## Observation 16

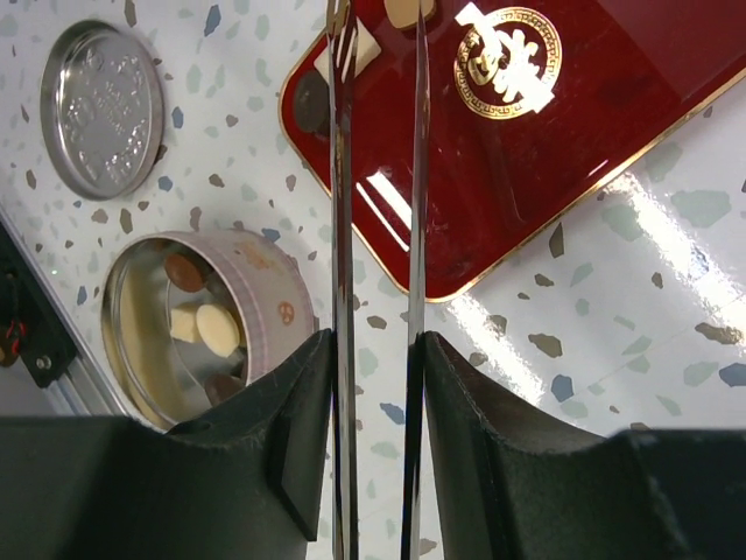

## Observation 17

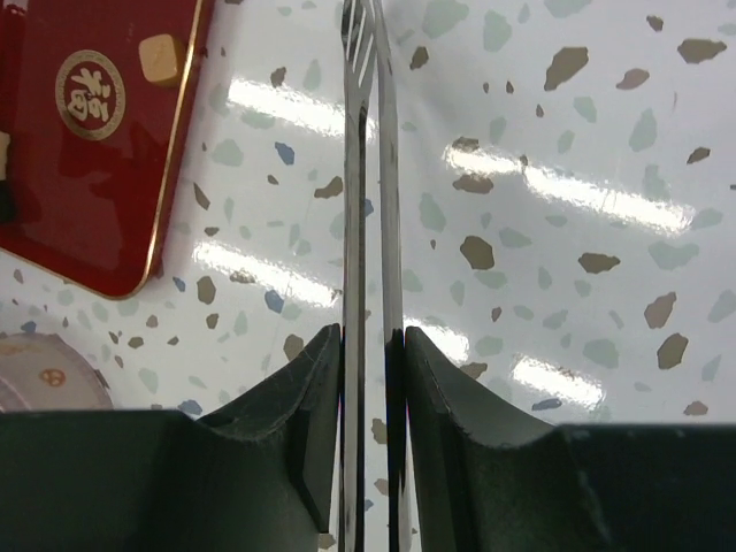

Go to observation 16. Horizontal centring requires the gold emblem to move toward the left.
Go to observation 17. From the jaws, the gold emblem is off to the left as seen in the photo.
